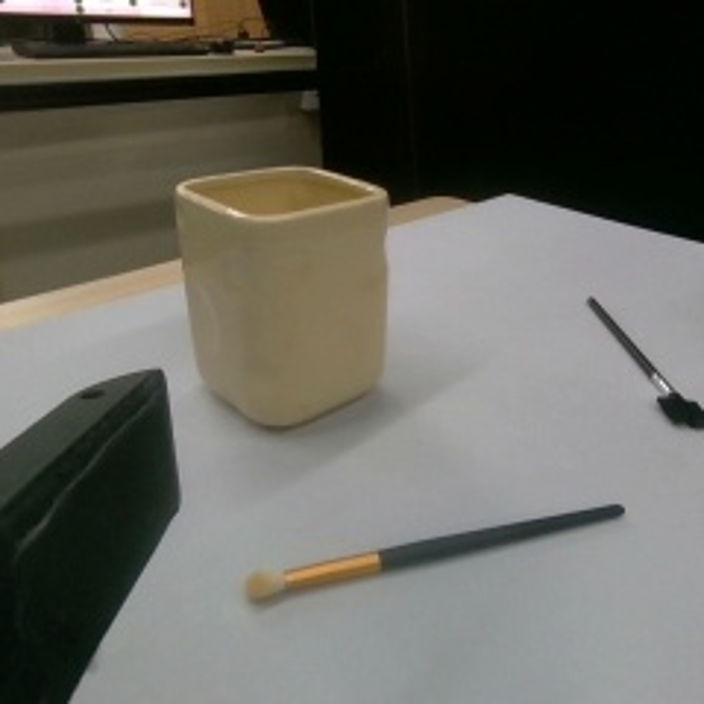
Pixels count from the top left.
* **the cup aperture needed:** 3.9 in
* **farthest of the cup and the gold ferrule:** the cup
